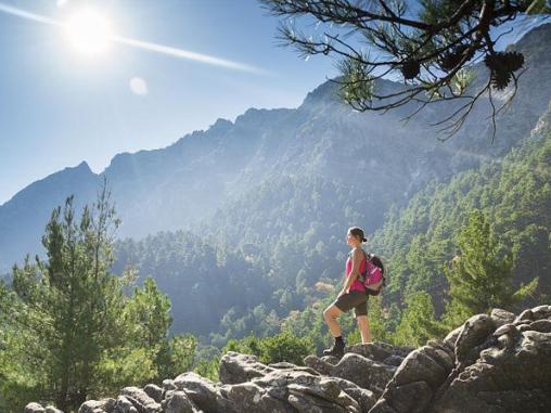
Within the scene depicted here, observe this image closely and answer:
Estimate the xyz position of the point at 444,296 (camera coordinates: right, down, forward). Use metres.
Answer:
(30.01, 16.09, 68.29)

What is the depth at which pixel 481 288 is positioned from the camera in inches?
820

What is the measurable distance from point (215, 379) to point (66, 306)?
452 inches

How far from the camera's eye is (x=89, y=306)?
36.7ft

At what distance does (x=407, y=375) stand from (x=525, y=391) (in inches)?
60.7

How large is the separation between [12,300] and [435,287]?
234ft

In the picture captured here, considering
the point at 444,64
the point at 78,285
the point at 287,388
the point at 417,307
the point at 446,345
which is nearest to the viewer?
the point at 444,64

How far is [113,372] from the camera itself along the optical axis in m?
11.1

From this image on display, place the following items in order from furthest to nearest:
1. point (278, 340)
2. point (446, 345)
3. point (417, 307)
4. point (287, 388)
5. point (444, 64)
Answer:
point (417, 307)
point (278, 340)
point (446, 345)
point (287, 388)
point (444, 64)

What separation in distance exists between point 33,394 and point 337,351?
857 centimetres

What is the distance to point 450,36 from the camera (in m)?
4.39

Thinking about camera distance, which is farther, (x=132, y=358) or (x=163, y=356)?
(x=163, y=356)

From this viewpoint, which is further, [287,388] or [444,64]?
[287,388]

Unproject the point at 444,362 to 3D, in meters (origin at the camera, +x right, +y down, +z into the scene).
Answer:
(2.79, 2.60, 6.36)

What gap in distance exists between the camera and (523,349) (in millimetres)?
5586

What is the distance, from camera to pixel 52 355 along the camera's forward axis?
10248 millimetres

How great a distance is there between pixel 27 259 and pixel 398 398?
11075 millimetres

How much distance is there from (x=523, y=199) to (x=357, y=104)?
84521mm

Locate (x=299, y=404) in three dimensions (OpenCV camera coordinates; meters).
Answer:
(0.35, 2.89, 5.47)

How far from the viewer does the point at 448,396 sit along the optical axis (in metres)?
5.72

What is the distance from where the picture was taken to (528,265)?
56439 mm

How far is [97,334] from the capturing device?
1108 centimetres

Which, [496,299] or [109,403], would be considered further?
[496,299]
